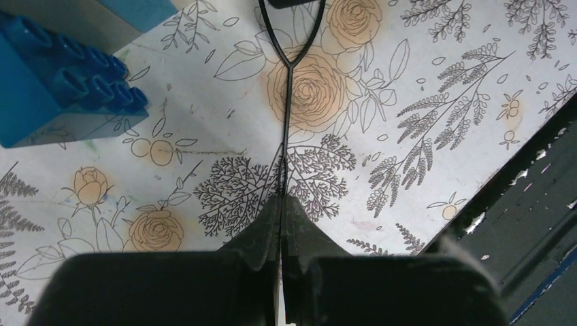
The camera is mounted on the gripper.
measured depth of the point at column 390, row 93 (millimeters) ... 148
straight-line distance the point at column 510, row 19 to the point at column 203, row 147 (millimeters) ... 168
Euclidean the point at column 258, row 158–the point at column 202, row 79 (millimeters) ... 46
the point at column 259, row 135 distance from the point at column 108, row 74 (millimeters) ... 69
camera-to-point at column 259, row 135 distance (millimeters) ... 146
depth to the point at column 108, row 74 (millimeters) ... 119
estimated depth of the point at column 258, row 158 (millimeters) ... 148
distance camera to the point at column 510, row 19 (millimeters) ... 147
